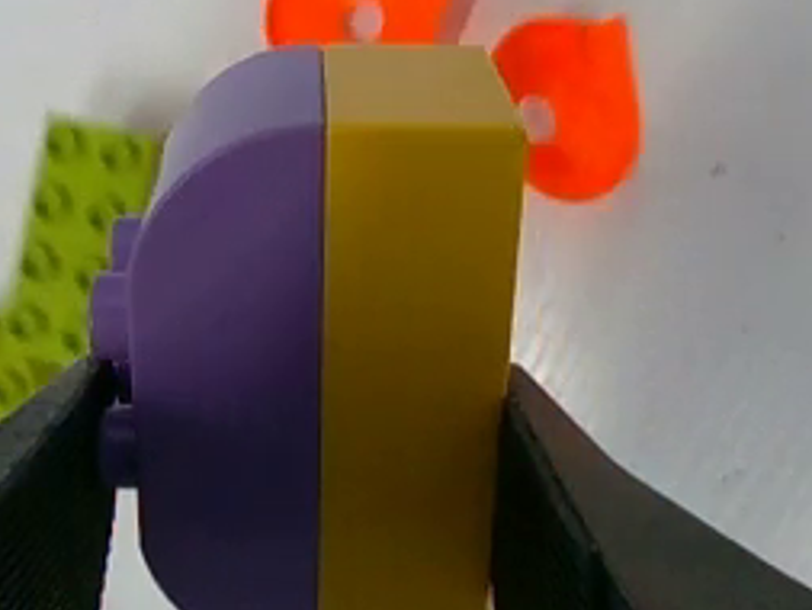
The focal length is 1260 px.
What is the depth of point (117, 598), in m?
0.368
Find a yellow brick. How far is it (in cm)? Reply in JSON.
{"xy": [425, 133], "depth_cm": 12.1}
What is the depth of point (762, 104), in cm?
32.0
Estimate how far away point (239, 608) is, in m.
0.140
